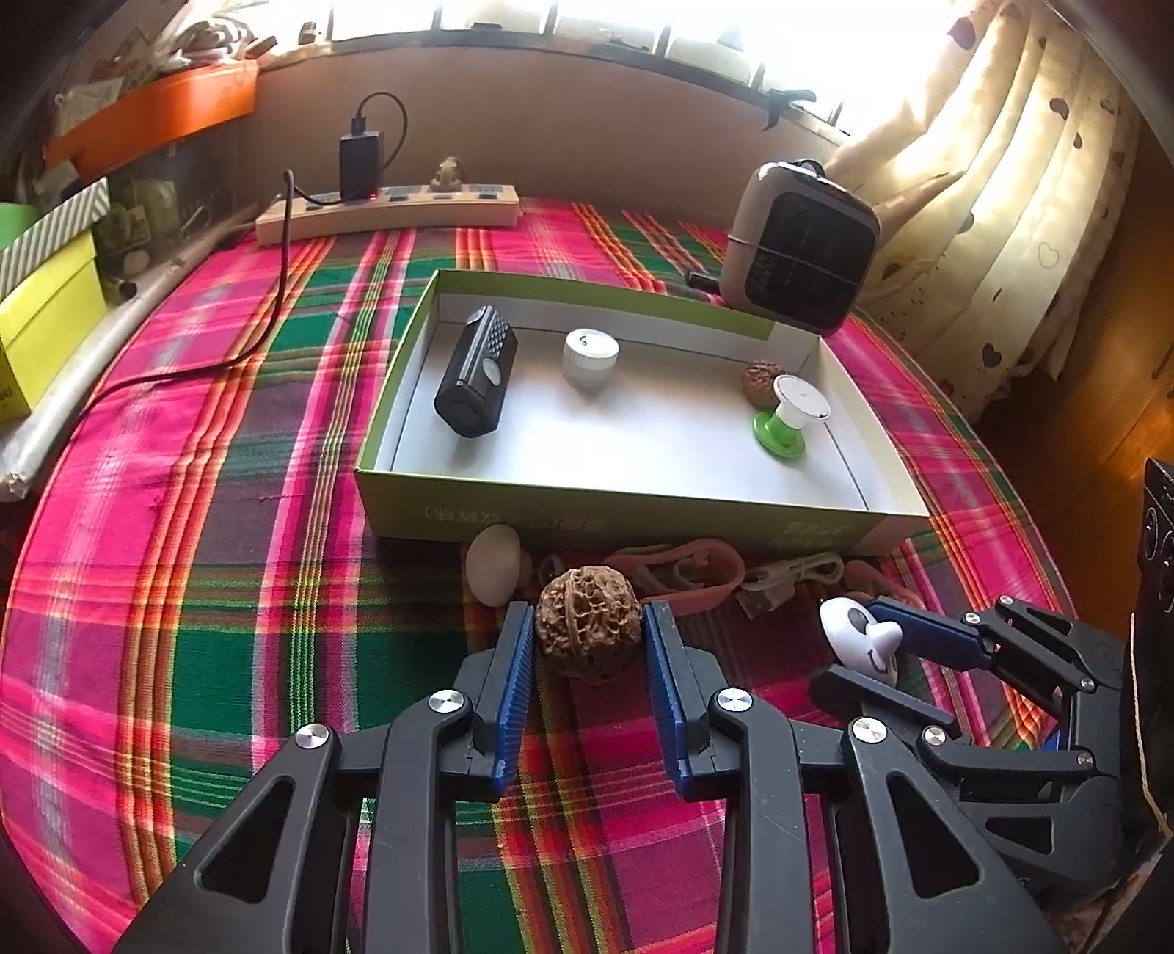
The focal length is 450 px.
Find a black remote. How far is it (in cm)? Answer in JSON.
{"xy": [478, 371], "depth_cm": 17.4}
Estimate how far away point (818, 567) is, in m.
0.176
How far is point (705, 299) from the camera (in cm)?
32.4
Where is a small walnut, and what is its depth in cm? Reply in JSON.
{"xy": [760, 382], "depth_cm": 23.2}
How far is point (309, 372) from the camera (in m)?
0.195
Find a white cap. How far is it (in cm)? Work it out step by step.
Position in the image: (591, 357)
Edge pixels: (563, 353), (614, 366)
Apparent span = √((614 − 563)² + (366 − 353)²) = 53 px
Real span ≈ 2.6 cm
Depth = focal length × real span ÷ apparent span = 450 × 2.6 ÷ 53 = 22.1 cm
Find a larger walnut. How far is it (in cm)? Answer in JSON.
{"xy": [588, 632], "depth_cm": 10.8}
